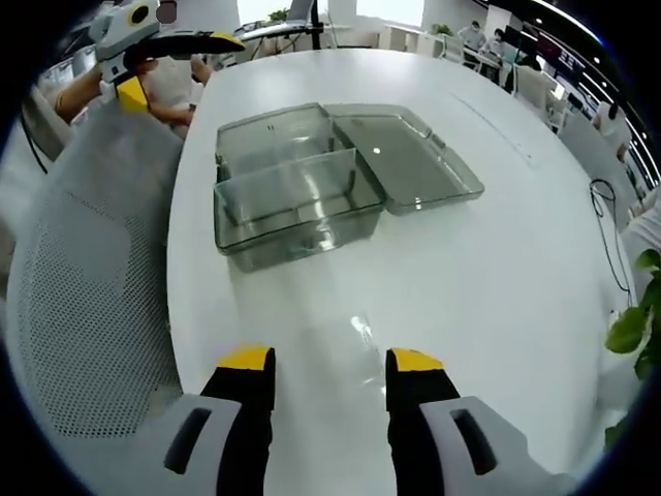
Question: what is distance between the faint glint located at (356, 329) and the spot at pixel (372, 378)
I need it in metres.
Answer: ~0.037 m

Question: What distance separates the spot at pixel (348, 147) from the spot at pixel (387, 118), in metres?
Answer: ~0.100 m

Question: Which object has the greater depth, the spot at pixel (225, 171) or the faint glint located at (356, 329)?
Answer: the spot at pixel (225, 171)

